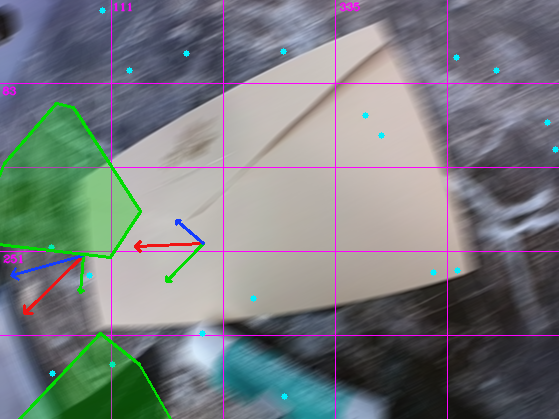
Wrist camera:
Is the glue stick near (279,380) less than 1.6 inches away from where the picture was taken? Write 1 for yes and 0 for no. 0
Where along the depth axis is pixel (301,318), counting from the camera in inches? 4.6
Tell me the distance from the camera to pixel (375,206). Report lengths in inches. 4.3
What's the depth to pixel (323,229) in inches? 4.6
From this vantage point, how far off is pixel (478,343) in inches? 3.4
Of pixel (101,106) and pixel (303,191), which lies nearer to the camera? pixel (303,191)
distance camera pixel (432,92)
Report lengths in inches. 4.0
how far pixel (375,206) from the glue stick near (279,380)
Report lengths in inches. 2.9
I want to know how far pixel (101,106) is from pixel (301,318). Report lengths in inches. 8.3
